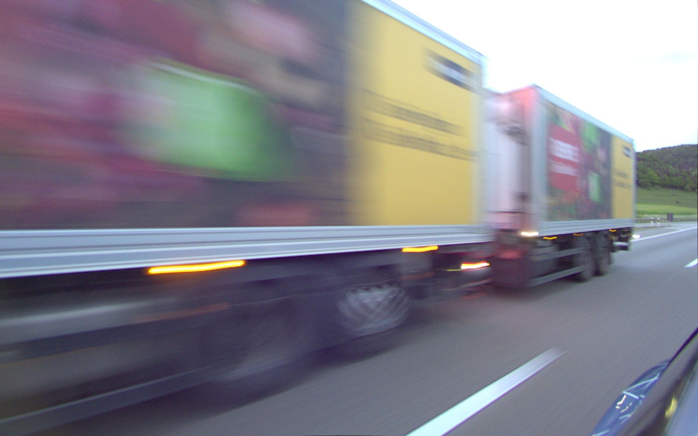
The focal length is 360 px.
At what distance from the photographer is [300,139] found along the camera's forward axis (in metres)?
3.10

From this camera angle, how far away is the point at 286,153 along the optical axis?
119 inches

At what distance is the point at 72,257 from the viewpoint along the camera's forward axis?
2041 mm

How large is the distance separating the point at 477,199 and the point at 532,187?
2066 mm

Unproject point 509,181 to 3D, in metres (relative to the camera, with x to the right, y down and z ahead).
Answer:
(3.10, -0.58, 6.78)

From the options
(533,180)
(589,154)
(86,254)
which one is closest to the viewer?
(86,254)

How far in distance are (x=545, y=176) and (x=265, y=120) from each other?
549 cm

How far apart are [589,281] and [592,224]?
1256mm

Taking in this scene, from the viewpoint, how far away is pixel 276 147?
2.96 m

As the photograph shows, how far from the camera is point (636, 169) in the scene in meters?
10.9

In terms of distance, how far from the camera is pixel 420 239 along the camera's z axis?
4.10 metres

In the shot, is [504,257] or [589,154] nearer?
[504,257]

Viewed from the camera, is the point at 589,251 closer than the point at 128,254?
No

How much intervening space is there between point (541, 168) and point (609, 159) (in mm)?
4186

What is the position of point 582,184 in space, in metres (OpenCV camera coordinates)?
(5.07, -0.61, 7.68)

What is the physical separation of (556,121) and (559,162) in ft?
2.51

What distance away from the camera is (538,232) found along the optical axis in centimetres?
633

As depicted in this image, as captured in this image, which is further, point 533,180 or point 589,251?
point 589,251

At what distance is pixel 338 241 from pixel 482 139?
2952mm

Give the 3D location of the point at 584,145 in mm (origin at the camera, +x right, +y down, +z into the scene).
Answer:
(5147, -1404, 7730)

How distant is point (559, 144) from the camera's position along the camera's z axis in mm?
6907

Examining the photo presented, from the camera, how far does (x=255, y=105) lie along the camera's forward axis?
2821mm

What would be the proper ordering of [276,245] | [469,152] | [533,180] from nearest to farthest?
1. [276,245]
2. [469,152]
3. [533,180]
